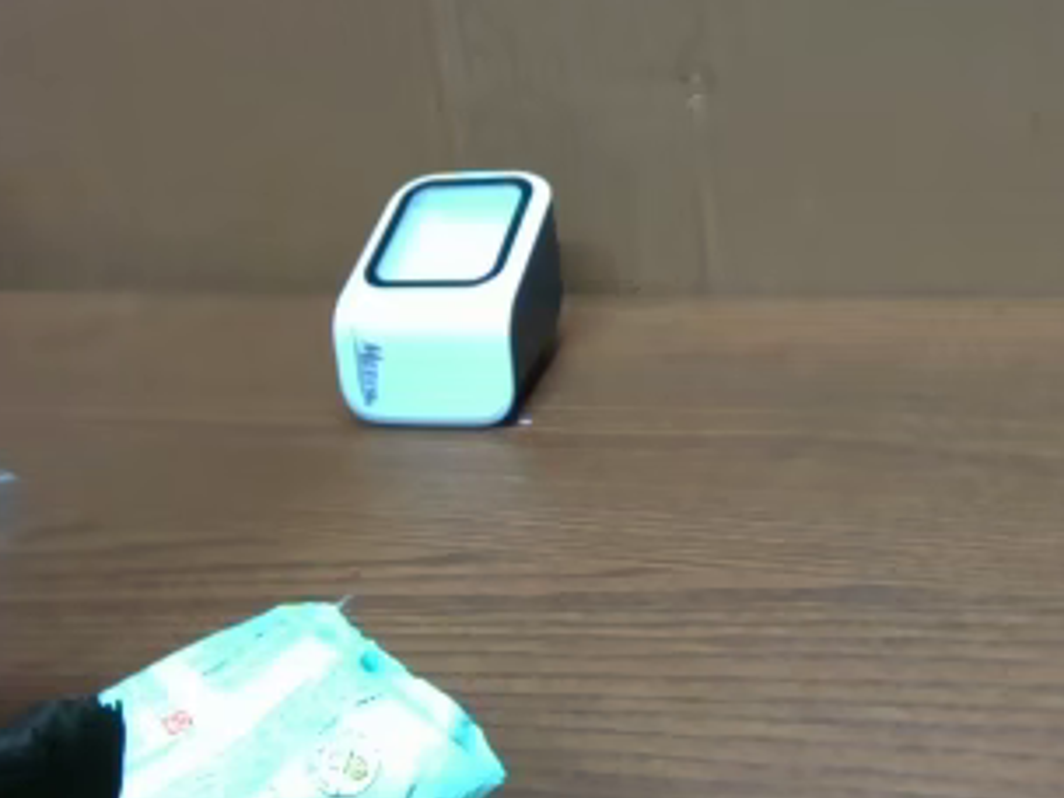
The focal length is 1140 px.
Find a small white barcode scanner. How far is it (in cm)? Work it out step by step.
Location: (449, 302)
Edges: (341, 299), (561, 299)
Size in the image = 561 - 341 = 220 px
True size: about 10.7 cm
Distance from the camera = focal length * true size / size in the image = 1140 * 10.7 / 220 = 55.4 cm
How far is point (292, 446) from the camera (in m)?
0.54
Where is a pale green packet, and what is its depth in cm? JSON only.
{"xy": [309, 764], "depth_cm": 21.8}
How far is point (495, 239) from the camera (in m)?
0.55
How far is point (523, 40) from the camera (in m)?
0.62
